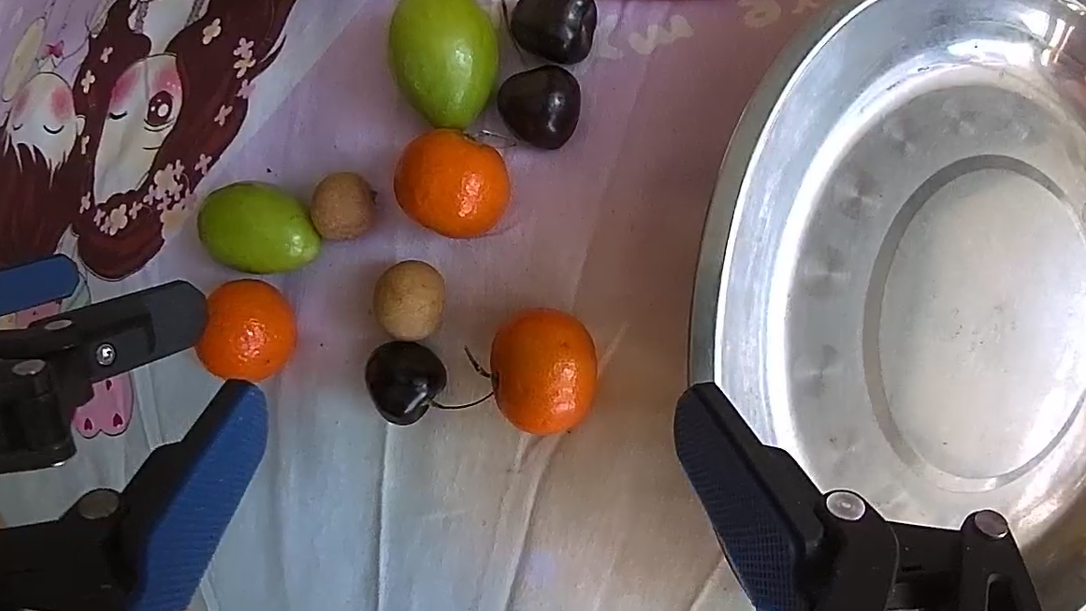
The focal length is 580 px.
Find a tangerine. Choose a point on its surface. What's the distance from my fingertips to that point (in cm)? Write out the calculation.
Where the fingertips would meet: at (470, 384), depth ≈ 12.9 cm
Tangerine: at (453, 184), depth ≈ 17.5 cm
Ahead = object depth - fingertip depth = 17.5 - 12.9 = 4.6 cm
Right of the fingertips ≈ -0.5 cm
Down from the fingertips ≈ -4.9 cm
Straight-line distance = √(ahead² + right² + down²) = √(4.6² + (-0.5)² + (-4.9)²) = 6.7 cm
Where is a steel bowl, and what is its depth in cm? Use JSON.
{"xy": [951, 277], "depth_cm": 14.0}
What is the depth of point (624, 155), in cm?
18.7
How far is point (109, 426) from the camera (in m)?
0.248
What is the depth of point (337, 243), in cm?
21.8
